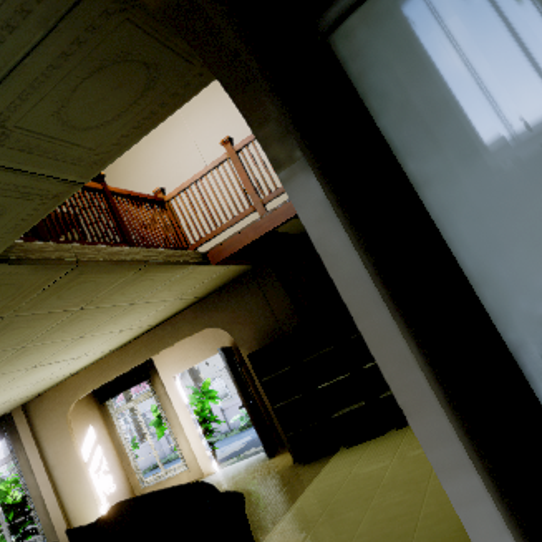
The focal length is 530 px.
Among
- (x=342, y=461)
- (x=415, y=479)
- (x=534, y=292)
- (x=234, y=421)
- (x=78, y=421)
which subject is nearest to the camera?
(x=534, y=292)

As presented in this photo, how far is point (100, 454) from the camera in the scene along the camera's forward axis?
35.9ft

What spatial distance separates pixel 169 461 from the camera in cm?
2353

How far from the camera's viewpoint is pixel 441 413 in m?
1.50

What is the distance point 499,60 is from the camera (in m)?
1.45

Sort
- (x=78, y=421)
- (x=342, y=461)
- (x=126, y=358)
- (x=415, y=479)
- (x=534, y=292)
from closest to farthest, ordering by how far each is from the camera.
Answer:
1. (x=534, y=292)
2. (x=415, y=479)
3. (x=342, y=461)
4. (x=126, y=358)
5. (x=78, y=421)

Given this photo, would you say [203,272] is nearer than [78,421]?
Yes

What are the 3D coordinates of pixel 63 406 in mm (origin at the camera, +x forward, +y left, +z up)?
(9333, 3868, -2517)

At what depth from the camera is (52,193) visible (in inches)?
118

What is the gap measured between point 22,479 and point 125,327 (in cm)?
477

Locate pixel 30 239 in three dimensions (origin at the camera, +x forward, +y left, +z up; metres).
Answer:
(4.24, 2.03, 0.26)

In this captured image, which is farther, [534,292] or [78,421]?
[78,421]

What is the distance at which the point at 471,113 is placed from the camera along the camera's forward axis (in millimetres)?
1485

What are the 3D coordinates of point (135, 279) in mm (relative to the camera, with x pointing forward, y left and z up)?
(5488, 1471, -90)

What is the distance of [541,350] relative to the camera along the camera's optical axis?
1457mm

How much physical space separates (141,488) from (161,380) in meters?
2.47

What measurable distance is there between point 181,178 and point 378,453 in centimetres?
498

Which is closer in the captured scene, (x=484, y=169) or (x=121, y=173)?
(x=484, y=169)

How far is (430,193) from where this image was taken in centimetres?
156

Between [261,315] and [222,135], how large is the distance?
282 centimetres

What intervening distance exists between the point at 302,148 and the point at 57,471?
9.69 metres

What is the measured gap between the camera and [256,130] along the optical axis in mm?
1663

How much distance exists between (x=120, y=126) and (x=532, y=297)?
2.12m
